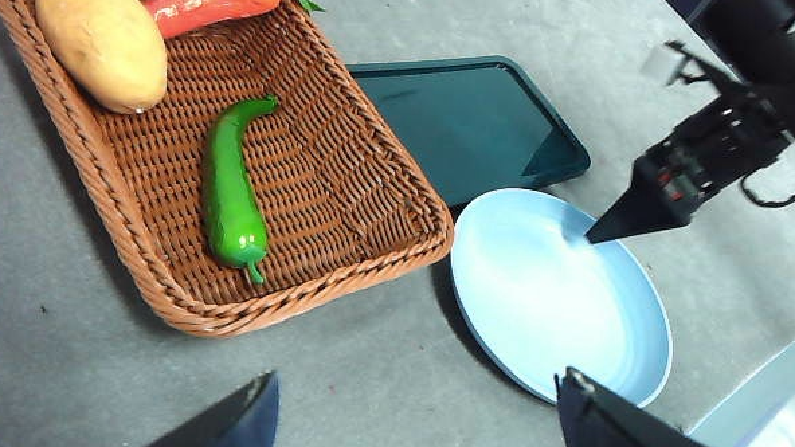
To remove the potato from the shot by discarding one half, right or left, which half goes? left
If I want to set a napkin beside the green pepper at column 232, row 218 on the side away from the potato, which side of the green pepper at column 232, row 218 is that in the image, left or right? right
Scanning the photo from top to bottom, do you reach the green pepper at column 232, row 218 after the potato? yes
